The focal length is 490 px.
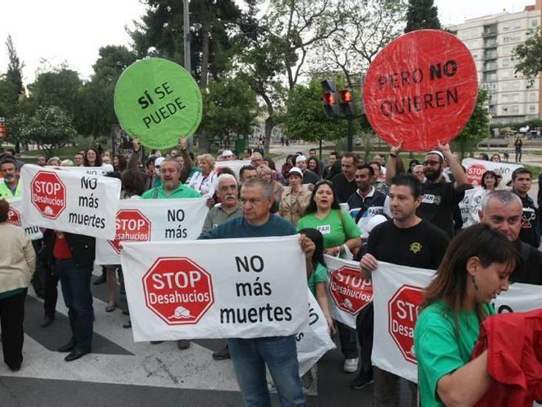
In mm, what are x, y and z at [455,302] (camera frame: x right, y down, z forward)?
(726, 391, 1923)

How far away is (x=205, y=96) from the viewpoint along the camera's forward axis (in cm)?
2831

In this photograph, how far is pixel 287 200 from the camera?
20.2 feet

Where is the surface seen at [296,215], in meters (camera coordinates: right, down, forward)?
(0.30, 0.14, 5.95)

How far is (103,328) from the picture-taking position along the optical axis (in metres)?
6.11

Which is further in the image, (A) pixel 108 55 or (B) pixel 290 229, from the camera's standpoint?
(A) pixel 108 55

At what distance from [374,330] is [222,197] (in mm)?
2155

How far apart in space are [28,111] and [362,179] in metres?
45.4

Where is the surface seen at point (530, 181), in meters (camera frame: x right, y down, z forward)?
(3.52, -0.30, 6.62)

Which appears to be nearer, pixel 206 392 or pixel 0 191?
pixel 206 392

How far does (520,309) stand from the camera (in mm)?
2976

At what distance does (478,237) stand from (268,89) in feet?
115

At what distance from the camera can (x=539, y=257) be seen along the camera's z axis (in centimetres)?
306

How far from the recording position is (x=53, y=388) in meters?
4.62

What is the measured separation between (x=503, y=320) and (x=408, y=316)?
1881mm

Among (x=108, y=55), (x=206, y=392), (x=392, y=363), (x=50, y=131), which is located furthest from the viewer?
(x=108, y=55)

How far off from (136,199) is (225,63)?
27492mm

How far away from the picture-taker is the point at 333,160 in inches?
433

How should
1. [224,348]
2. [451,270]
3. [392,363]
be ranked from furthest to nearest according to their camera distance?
1. [224,348]
2. [392,363]
3. [451,270]

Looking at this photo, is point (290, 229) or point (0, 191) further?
point (0, 191)

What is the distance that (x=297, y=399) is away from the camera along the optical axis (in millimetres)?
3210

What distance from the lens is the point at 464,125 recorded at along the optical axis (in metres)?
4.01

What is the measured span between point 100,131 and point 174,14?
79.0 feet
